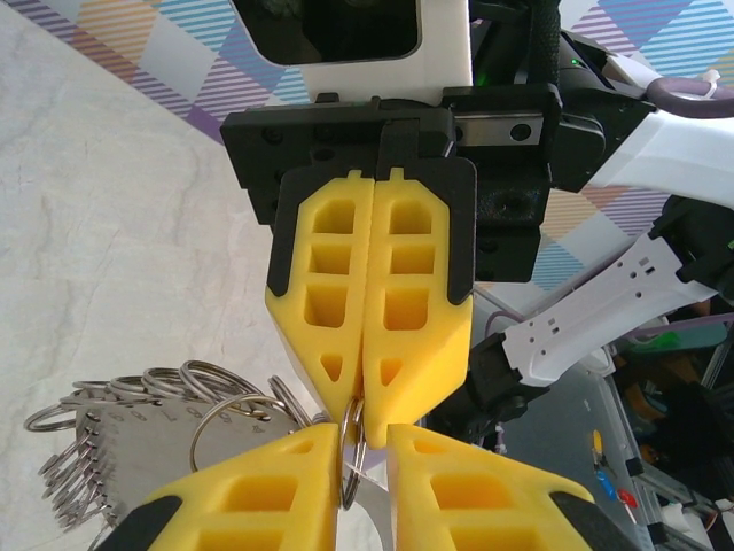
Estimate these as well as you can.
**Which of these two is further from the camera: point <465, 100>, point <284, 315>?**
point <465, 100>

**Which of point <688, 443> or point <197, 137> is the shorter distance from the camera?**
point <197, 137>

**Am I right that point <236, 362> is closer to the camera than point <393, 55>, or not?**
no

**For this image, determine the depth of point <689, 91>. Measure in centimeters.**
24.4 cm

**Point <688, 443> is how far from point <465, 100>, in centimeters?**
327.0 cm

**Distance, point <393, 55> to point <236, 362>, in centimeters?**
39.3 cm

